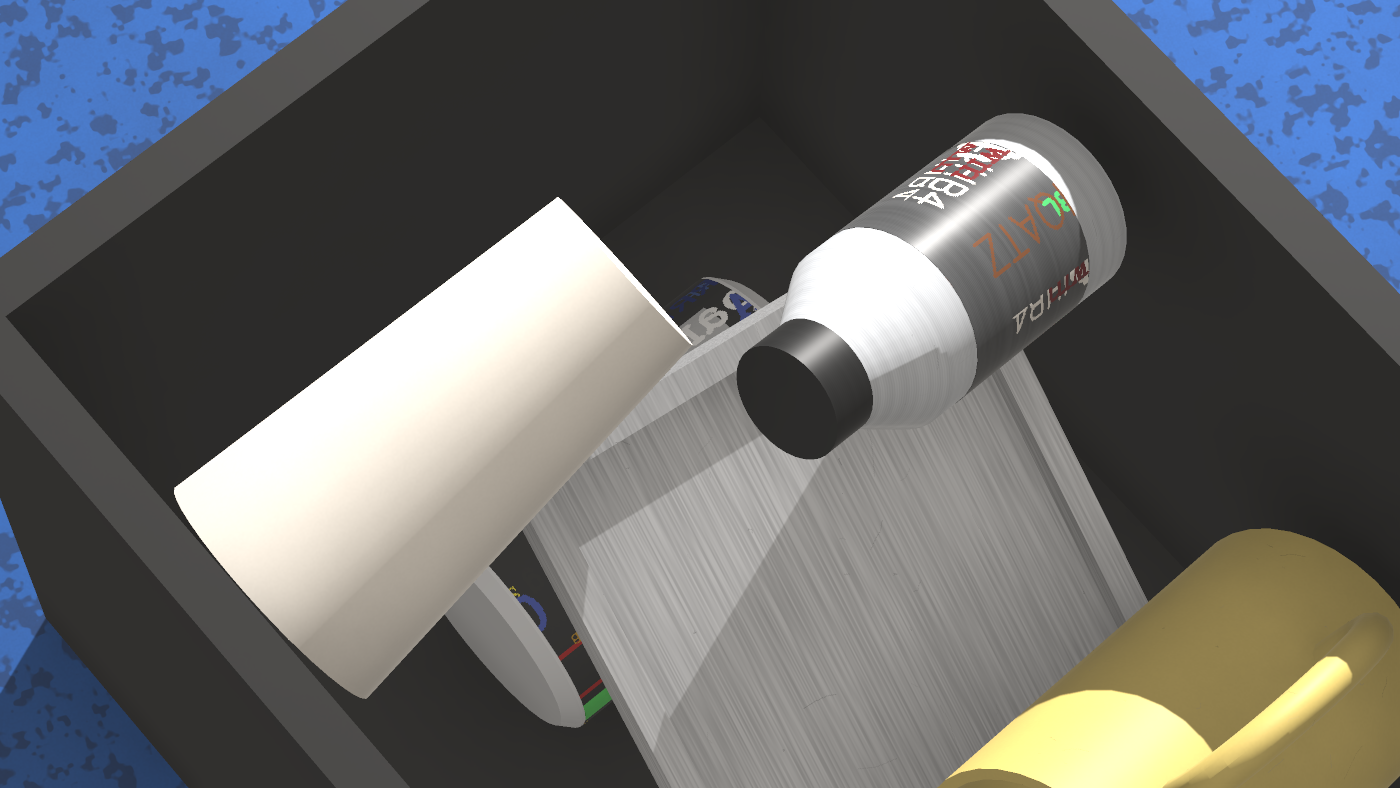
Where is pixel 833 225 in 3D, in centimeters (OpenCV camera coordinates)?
(3.8, -4.8, 126.1)

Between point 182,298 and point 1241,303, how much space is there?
25.6 cm

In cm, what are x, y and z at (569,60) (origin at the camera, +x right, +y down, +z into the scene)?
(-3.3, -8.5, 113.6)

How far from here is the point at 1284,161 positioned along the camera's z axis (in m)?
1.274

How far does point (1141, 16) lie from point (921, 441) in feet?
0.789

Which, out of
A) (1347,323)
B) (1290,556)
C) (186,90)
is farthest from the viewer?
(186,90)

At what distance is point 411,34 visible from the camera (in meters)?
1.052

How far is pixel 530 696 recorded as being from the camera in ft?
3.882

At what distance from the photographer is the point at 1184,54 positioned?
1.286m

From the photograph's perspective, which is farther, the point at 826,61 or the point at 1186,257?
the point at 826,61

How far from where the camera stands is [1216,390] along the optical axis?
1.118m

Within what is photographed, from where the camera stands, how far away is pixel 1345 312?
3.345ft

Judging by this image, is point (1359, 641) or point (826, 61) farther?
point (826, 61)

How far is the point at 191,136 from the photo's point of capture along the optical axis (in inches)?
40.56

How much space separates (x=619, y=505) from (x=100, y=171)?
0.266m

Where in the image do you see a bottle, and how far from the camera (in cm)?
(935, 287), 102.0 cm

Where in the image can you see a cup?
(432, 446)

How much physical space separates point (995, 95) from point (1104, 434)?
0.439ft

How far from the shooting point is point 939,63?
1129 mm
